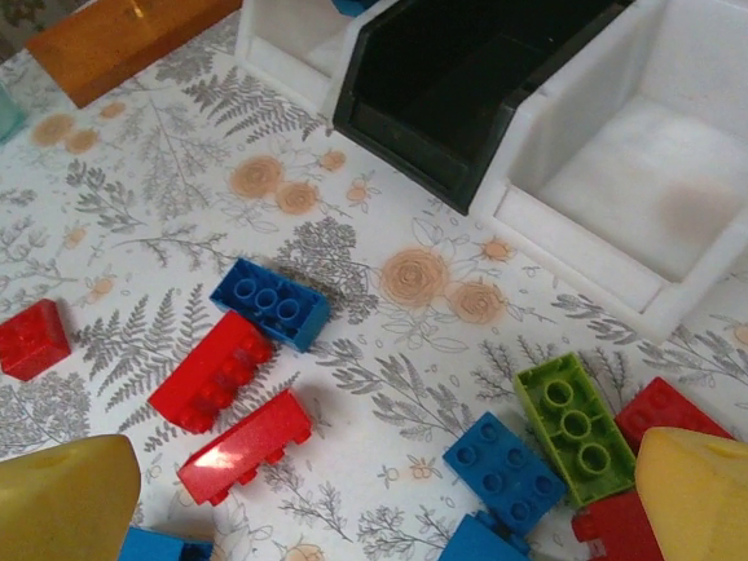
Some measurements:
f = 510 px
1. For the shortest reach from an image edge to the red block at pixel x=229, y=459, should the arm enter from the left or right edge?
left
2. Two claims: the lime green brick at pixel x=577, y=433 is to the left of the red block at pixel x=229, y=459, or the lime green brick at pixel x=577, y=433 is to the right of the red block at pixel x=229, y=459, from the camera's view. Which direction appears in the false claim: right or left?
left
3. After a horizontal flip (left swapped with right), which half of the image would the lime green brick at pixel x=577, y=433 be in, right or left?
left
